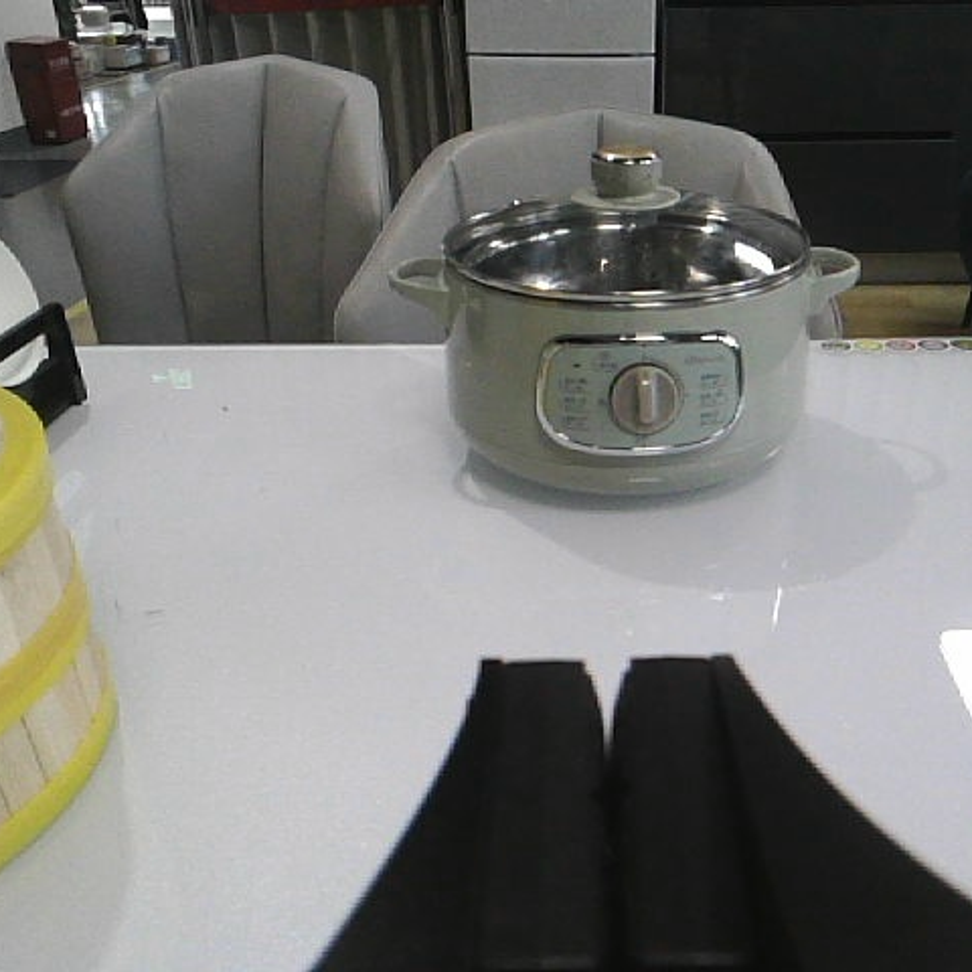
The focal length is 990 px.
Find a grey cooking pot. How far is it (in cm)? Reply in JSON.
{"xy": [624, 318], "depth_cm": 55.6}
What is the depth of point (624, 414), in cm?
56.9
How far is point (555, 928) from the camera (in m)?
0.079
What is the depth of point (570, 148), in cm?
100.6
